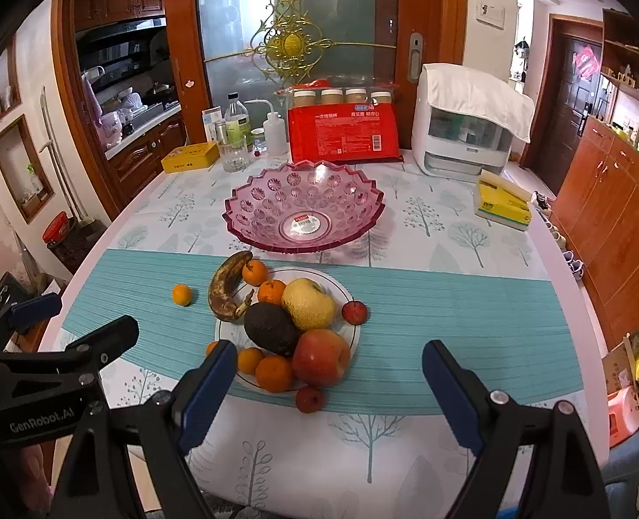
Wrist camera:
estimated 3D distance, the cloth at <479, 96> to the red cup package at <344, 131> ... 34.4 cm
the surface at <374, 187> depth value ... 46.1 cm
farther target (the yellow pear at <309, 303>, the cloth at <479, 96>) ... the cloth
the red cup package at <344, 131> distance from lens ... 59.7 cm
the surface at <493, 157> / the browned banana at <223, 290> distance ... 67.0 cm
